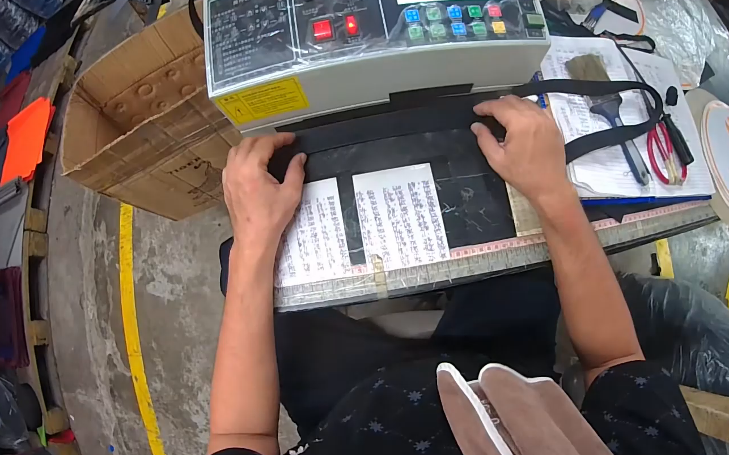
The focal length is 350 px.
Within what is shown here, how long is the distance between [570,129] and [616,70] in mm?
162

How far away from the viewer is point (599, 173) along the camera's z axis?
395mm

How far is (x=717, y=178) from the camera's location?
0.377 meters

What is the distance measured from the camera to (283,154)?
16.84 inches

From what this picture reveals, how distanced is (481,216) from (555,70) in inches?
10.61

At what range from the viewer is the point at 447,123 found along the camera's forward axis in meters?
0.440

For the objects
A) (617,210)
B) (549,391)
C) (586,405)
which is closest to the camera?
(549,391)

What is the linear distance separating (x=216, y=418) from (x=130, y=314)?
114.6cm

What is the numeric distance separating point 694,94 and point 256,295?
849mm

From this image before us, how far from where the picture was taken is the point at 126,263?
1205 millimetres

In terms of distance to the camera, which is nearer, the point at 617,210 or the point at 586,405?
the point at 586,405

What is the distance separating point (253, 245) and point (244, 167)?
0.292ft

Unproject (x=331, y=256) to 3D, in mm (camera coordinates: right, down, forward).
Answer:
(-40, 35, 423)

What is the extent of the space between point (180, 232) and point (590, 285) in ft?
4.311

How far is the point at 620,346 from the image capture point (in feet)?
1.034

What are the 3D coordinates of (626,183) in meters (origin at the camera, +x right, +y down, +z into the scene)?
(0.369, -0.065, 0.390)

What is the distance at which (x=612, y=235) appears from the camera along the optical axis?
392 mm

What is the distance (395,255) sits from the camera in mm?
416

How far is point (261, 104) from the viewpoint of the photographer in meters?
0.385

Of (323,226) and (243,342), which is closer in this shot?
(243,342)

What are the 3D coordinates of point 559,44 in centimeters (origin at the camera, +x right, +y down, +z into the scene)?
(30.9, -30.1, 44.2)

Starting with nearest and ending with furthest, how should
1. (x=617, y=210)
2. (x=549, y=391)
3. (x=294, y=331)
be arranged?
(x=549, y=391), (x=617, y=210), (x=294, y=331)

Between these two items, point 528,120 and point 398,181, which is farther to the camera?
point 398,181
